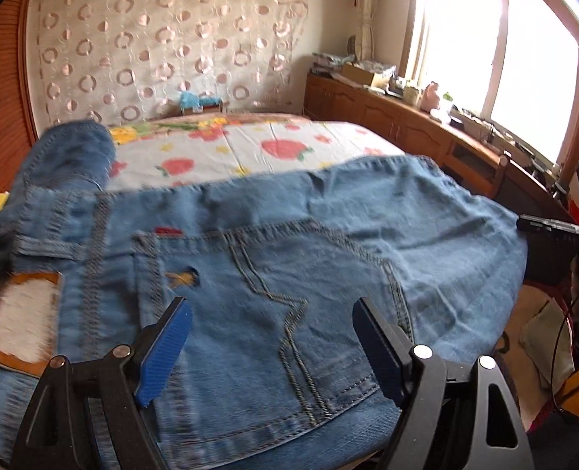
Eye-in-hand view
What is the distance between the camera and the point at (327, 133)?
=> The point at (327, 133) has a depth from the camera of 45.8 centimetres.
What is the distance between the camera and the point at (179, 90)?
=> The point at (179, 90) has a depth from the camera of 155.8 centimetres.
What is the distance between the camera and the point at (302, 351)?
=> The point at (302, 351) has a depth from the camera of 12.9 centimetres.
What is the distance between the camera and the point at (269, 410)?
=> The point at (269, 410) has a depth from the camera of 10.1 centimetres.
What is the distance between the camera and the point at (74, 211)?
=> The point at (74, 211) has a depth from the camera of 13.5 centimetres.
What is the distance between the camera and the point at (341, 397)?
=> The point at (341, 397) has a depth from the camera of 10.8 centimetres.
